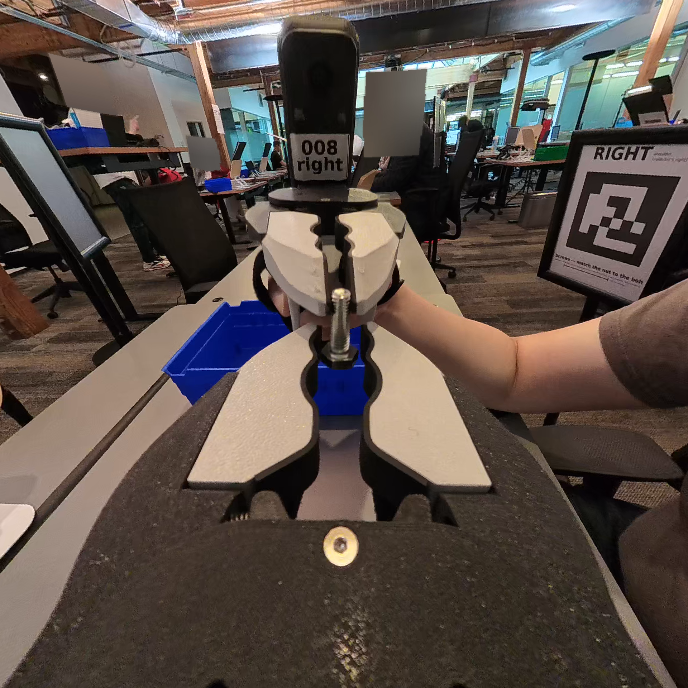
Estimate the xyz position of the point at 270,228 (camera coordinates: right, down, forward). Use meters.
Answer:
(-0.036, -0.056, 0.140)

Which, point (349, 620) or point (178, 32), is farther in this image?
point (178, 32)

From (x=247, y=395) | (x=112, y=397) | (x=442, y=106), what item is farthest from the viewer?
(x=442, y=106)

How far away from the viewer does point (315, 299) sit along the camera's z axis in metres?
0.106

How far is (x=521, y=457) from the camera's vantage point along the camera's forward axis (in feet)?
0.229

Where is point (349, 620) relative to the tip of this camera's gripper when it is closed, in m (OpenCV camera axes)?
(0.002, 0.048, -0.103)

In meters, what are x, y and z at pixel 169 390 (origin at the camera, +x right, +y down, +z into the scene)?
(-0.306, 0.081, 0.507)

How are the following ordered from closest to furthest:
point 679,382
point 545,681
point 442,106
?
point 545,681 < point 679,382 < point 442,106

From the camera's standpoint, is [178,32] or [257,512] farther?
[178,32]

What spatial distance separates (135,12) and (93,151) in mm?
4107

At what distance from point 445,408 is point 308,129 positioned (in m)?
0.192

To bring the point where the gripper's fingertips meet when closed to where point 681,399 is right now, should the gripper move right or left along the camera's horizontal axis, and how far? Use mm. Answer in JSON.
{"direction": "right", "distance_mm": 306}

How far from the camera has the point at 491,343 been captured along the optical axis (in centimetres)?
33.4

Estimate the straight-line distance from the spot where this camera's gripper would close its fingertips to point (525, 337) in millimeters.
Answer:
311

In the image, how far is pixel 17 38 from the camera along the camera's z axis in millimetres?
4109

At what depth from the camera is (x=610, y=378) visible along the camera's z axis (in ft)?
0.946

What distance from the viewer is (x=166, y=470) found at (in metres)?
0.064

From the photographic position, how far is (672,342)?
24.8 cm

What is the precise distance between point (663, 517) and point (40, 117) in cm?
736.9

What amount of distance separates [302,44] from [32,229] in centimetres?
571.2

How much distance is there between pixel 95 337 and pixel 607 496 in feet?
9.594

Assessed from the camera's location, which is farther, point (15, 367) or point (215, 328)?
point (15, 367)

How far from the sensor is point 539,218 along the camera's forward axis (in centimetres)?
359.5

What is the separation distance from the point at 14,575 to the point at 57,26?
22.037 ft

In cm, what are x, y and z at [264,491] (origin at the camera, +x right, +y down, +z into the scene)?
(-1.7, 3.1, 6.1)

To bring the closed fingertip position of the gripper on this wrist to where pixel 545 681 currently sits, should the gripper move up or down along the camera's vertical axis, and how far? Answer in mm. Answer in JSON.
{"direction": "down", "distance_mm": 51}

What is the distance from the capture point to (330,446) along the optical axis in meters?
0.382
